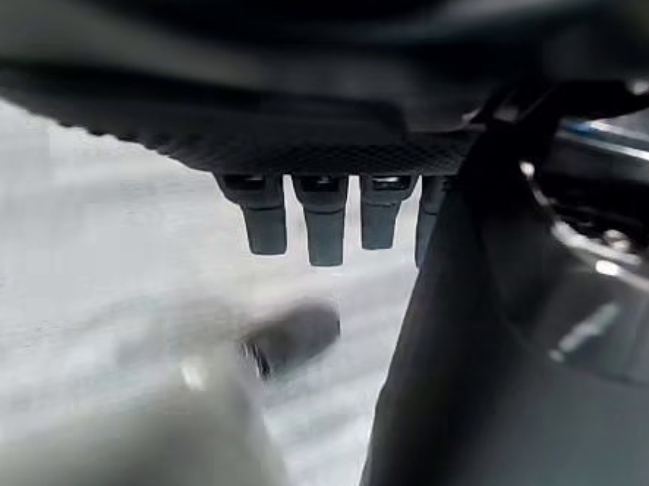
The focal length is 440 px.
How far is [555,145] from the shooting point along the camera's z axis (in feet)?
0.174

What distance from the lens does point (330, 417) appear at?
0.562 meters

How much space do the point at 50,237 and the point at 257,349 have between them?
0.250 metres

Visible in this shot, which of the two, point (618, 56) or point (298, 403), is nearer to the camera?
point (618, 56)

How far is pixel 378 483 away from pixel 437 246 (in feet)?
0.173

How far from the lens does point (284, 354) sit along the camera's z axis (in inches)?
21.79

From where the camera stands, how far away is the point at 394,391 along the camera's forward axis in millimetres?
83

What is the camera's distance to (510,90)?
0.176ft

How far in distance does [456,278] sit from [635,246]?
2.3cm

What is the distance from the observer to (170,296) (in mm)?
529

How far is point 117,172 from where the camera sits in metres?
0.529

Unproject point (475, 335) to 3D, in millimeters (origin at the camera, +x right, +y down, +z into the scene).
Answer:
(21, 13, 60)

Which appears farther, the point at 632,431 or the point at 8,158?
the point at 8,158

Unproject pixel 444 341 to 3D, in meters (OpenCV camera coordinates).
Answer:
(0.018, 0.015, 0.066)

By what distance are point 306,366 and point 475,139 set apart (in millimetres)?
526

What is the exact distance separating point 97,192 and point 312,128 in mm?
524

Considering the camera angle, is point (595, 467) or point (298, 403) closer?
point (595, 467)

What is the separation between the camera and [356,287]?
591mm

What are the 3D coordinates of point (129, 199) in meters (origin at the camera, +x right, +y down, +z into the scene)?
(-0.217, -0.050, 0.528)

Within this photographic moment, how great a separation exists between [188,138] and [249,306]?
0.495 meters

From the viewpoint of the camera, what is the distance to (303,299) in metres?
0.569
